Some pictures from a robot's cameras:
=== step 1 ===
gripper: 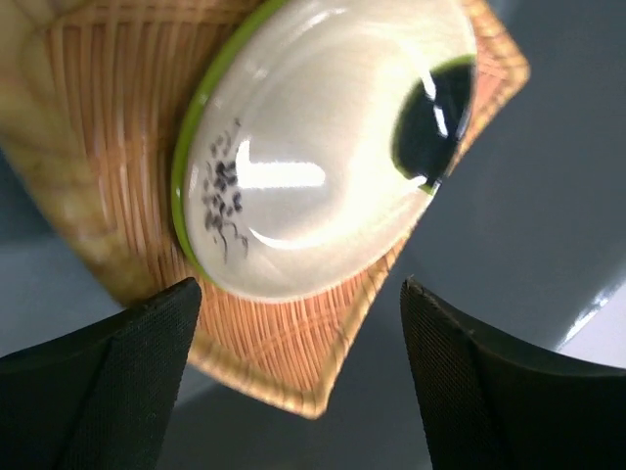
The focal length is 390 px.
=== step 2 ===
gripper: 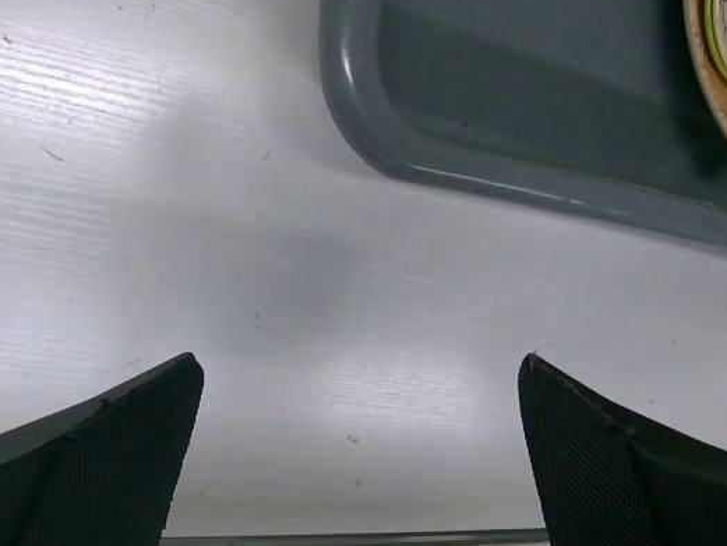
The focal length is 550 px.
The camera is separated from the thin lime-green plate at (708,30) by 0.368 meters.
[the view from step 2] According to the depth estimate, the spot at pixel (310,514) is 0.404 meters from the camera.
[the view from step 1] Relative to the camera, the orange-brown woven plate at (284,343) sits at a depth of 0.208 meters.
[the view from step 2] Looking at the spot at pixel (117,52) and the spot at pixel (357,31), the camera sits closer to the spot at pixel (357,31).
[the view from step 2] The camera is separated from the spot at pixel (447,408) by 0.419 meters.
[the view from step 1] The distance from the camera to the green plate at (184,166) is 0.123 meters.
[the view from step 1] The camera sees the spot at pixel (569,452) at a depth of 0.055 meters.
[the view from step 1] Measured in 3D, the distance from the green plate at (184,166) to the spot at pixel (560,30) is 0.211 meters.
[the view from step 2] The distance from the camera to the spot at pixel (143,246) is 0.324 meters.
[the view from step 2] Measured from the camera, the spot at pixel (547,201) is 0.232 meters away.
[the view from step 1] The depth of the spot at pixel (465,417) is 0.084 meters.
